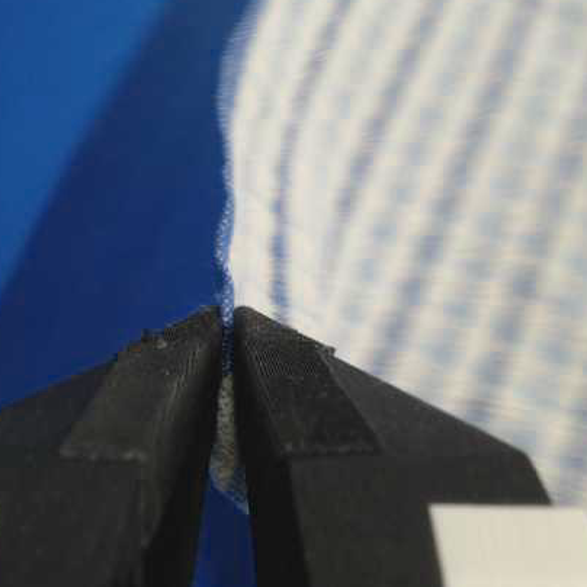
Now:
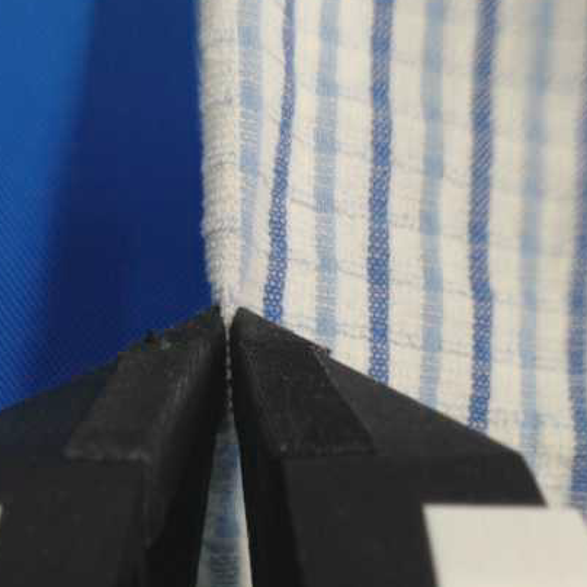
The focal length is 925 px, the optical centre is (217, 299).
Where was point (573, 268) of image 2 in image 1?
out of view
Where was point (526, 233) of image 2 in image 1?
out of view
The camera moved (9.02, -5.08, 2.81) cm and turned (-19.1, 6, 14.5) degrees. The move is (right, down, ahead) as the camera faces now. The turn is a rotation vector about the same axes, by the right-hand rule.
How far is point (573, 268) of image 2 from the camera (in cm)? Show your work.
Match in image 1: out of view, so can't triangulate
Depth by eye ≈ 21.9 cm
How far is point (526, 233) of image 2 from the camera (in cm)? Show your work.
Match in image 1: out of view, so can't triangulate
Depth by eye ≈ 21.8 cm
